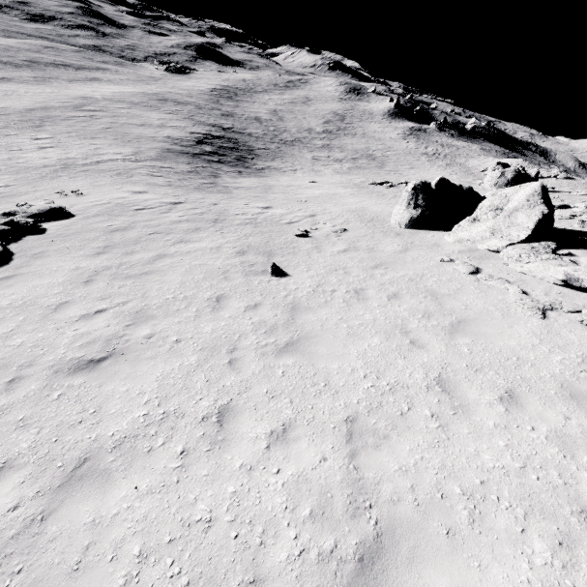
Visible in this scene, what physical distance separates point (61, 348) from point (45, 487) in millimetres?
3388

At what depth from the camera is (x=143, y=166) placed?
24.4 meters

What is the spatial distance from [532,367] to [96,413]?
333 inches

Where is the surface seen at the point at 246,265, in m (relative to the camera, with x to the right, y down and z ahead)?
(-1.73, -1.02, 11.23)

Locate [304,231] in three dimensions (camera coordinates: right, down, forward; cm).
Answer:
(52, -307, 1536)

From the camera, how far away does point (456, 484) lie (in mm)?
4389

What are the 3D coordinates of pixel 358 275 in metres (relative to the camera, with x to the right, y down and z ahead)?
(2.24, -0.64, 10.80)

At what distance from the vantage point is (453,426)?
17.2 ft

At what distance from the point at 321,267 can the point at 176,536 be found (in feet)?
29.2

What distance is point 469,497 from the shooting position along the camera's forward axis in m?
4.23

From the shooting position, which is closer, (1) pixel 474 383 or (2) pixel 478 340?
(1) pixel 474 383

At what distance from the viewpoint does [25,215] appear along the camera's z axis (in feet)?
45.5

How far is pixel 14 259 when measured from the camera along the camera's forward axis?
10486 millimetres

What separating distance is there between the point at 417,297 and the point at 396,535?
6610 mm

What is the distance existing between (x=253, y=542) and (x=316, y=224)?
14847mm

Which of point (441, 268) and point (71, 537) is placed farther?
point (441, 268)

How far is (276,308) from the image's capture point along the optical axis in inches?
342

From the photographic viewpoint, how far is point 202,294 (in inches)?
360

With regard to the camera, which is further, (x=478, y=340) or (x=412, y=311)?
(x=412, y=311)

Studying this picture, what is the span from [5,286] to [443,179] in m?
17.7

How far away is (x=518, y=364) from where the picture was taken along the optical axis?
259 inches

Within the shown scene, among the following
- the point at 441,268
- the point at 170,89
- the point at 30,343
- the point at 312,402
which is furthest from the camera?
the point at 170,89

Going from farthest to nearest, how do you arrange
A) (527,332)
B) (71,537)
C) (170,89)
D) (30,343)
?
1. (170,89)
2. (527,332)
3. (30,343)
4. (71,537)
